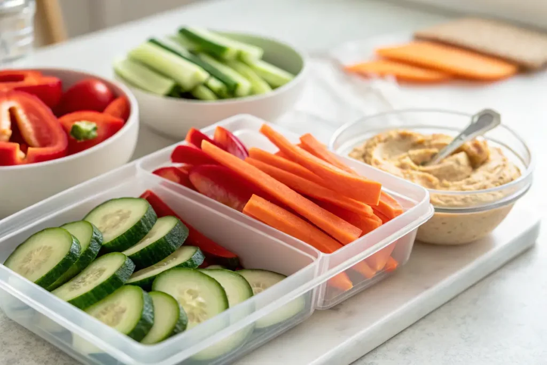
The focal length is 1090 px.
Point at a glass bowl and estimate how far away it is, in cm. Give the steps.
Position in the image: (461, 204)
Opposite edges: (360, 118), (509, 209)
Size in the image = √((509 - 360)² + (209 - 118)²) = 175 px
Actual size ≈ 9.9 cm
Depth = focal length · actual size / size in the image = 1090 · 9.9 / 175 = 61.7 cm
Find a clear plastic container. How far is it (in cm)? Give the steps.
Position in the image: (351, 250)
Opposite edges: (150, 154), (411, 248)
Size in the image = √((411 - 150)² + (248 - 154)²) = 277 px
Actual size ≈ 14.8 cm
Depth = focal length · actual size / size in the image = 1090 · 14.8 / 277 = 58.2 cm
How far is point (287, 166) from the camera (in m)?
0.60
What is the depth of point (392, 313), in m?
0.56
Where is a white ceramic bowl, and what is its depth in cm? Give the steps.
Position in the image: (221, 110)
Opposite edges: (145, 123), (306, 69)
Size in the image = √((306 - 145)² + (123 - 69)²) = 170 px
Actual size ≈ 11.3 cm
Depth = focal length · actual size / size in the image = 1090 · 11.3 / 170 = 72.5 cm
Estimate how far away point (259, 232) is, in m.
0.56
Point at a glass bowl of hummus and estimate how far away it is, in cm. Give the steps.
Position in the image: (453, 178)
Opposite edges: (343, 125), (517, 199)
Size in the image = √((517 - 343)² + (199 - 125)²) = 189 px
Actual size ≈ 11.1 cm
Depth = focal length · actual size / size in the image = 1090 · 11.1 / 189 = 64.0 cm
